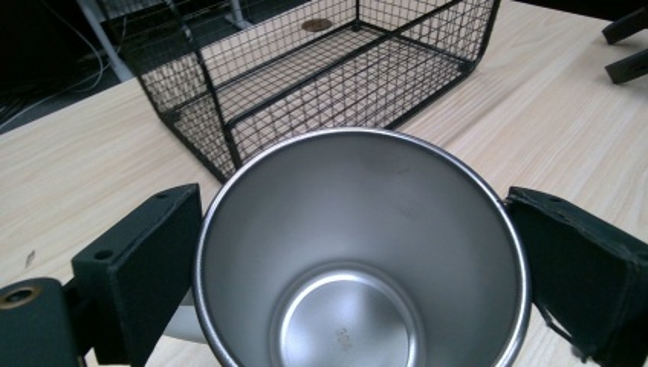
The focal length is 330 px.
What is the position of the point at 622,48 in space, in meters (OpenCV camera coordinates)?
(0.373, -0.170, 0.413)

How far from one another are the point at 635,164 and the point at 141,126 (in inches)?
19.05

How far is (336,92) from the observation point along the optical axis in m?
0.38

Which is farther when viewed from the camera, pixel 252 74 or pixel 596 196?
pixel 252 74

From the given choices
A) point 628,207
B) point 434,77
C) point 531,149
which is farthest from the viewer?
point 434,77

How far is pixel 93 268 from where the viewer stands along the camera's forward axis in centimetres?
5.8

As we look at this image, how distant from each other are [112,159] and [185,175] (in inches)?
3.54

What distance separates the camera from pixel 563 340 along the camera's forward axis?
0.637ft

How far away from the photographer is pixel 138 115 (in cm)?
38.9

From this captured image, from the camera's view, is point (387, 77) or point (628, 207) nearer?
point (628, 207)

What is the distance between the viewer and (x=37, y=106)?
1555 millimetres

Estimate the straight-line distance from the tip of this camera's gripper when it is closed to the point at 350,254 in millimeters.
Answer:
19

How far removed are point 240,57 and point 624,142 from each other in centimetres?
44.7

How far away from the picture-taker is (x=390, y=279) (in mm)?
115

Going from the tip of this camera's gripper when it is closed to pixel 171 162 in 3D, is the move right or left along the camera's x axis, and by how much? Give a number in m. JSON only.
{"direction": "left", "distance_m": 0.160}

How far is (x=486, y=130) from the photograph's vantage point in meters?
0.33

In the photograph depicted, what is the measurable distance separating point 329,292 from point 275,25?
1.691 feet

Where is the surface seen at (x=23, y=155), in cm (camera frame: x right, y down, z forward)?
(-32.3, -3.1, 35.3)

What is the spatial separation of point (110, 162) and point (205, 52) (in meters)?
0.24

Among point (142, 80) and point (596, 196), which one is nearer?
point (596, 196)

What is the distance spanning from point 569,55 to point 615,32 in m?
0.06

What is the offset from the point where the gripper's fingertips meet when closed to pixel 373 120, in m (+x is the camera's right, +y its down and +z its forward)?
(0.042, -0.074, 0.231)

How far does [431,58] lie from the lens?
0.42 m

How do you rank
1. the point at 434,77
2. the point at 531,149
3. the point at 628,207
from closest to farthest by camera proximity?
the point at 628,207 → the point at 531,149 → the point at 434,77

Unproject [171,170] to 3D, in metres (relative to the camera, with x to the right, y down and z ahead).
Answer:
(-0.147, -0.013, 0.320)

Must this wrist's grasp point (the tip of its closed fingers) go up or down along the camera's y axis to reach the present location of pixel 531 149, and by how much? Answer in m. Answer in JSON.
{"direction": "up", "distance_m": 0.040}

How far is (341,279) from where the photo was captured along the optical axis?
0.392 feet
